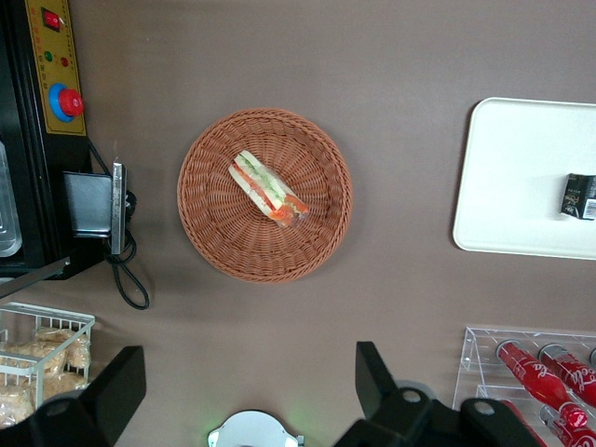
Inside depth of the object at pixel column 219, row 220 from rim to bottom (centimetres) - 4.5 cm
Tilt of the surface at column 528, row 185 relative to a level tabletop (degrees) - 0°
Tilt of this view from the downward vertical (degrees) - 12°
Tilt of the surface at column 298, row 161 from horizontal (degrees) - 3°
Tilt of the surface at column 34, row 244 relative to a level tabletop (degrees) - 3°
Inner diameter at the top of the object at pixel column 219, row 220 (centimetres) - 27.5 cm
